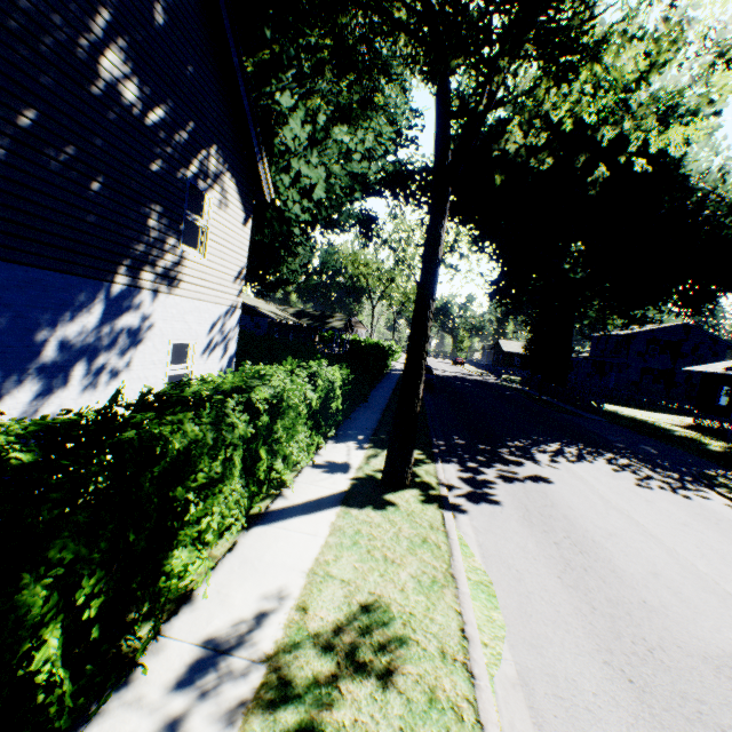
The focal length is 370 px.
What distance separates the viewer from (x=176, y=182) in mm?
7516

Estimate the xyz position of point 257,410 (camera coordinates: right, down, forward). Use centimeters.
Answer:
(-167, 68, 565)

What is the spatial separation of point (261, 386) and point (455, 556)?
13.7ft

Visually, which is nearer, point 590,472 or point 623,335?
point 590,472

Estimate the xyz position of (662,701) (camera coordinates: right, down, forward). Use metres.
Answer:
(3.04, 3.43, 3.74)

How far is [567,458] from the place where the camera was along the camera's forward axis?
1308 cm

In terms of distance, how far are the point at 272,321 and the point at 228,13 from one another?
31.8 meters

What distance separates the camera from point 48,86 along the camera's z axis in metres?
4.86

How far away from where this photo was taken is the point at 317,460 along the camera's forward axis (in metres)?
8.91

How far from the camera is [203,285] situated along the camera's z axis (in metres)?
8.96

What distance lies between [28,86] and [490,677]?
28.7 feet

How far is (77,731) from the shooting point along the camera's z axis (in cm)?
266

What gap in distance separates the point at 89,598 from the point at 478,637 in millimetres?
3815

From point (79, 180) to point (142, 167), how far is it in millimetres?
1395

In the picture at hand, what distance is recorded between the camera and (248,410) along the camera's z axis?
17.9ft

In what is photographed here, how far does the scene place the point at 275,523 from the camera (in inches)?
229

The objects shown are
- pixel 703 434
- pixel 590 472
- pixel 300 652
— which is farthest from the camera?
pixel 703 434

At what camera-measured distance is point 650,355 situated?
47.6 metres

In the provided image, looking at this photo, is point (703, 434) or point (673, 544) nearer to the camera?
point (673, 544)

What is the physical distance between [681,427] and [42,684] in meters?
36.0

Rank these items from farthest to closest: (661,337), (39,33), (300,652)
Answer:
(661,337) > (39,33) > (300,652)

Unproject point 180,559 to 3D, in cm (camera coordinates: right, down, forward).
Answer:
(-196, 204, 385)

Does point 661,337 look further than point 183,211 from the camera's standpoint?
Yes
